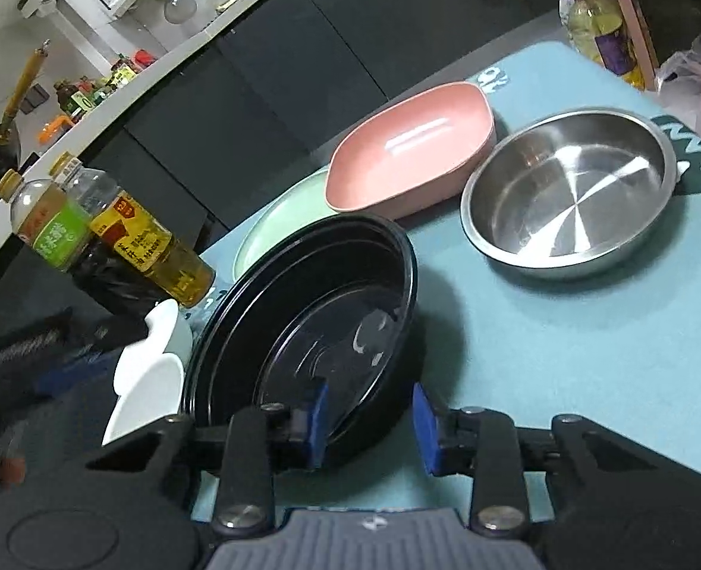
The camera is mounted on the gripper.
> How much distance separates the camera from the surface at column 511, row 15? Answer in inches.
52.1 inches
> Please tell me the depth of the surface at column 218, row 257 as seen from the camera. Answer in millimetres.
493 millimetres
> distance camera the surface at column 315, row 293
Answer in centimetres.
29.2 centimetres
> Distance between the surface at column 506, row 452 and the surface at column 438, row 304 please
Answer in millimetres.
170 millimetres
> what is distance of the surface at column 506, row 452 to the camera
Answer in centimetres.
7.5 centimetres
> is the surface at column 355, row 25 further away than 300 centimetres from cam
nope
